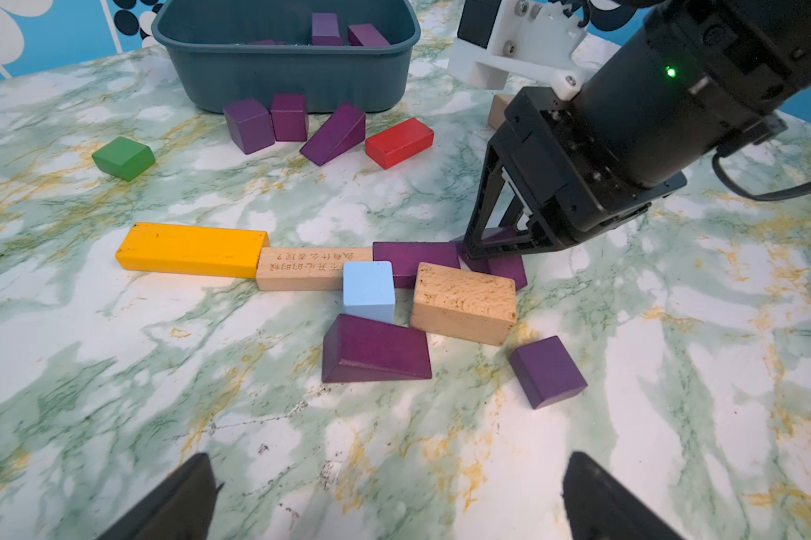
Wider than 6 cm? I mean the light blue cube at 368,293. No.
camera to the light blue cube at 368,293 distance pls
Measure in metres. 0.208 m.
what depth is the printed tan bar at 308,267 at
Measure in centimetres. 23.4 cm.
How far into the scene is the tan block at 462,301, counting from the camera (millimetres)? 210 mm.
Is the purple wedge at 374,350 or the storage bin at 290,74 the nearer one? The purple wedge.
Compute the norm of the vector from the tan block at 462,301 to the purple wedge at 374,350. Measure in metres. 0.058 m.
